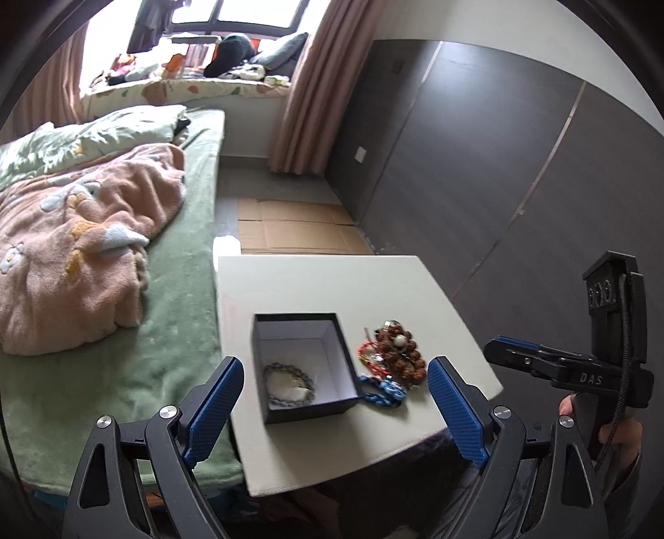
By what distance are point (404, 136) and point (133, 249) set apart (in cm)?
120.3

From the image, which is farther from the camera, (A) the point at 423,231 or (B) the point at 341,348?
(A) the point at 423,231

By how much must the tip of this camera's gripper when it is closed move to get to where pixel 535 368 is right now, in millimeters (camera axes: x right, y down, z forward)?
(144, 22, 3)

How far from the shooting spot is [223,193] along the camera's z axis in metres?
1.35

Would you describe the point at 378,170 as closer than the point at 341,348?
No

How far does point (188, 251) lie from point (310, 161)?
1.57 m

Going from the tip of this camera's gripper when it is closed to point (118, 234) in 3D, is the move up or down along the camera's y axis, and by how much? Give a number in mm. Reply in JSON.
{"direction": "up", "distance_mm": 112}

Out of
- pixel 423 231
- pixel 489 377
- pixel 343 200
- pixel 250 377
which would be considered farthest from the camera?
pixel 343 200

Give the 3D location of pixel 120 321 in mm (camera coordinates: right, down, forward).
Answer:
(-278, 43, 245)

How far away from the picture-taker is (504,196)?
66.0 cm

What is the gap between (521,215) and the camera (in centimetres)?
61.4

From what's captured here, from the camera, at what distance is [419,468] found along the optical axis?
24.36 inches

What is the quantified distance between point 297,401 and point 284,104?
5.568 feet

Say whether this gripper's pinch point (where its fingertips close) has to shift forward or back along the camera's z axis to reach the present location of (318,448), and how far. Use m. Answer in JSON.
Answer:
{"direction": "forward", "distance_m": 0.117}

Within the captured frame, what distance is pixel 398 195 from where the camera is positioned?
1151 millimetres

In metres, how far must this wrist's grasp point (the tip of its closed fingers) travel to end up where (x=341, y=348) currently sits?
0.17

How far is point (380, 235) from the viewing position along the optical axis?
4.256ft

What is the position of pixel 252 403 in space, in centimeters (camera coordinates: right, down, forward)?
(-9.4, 13.3, 26.3)

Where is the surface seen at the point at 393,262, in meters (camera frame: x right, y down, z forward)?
(0.129, -0.056, 0.545)

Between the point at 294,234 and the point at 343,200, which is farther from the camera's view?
the point at 343,200

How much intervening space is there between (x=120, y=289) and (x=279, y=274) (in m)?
0.25

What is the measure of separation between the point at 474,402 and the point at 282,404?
0.24m

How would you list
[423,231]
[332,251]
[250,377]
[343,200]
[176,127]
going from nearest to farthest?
1. [250,377]
2. [176,127]
3. [423,231]
4. [332,251]
5. [343,200]

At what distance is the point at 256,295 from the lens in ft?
1.22

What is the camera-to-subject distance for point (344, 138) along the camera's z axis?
1.56 m

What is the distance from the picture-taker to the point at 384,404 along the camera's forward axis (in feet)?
1.00

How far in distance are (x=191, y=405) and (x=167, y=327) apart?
10.66 inches
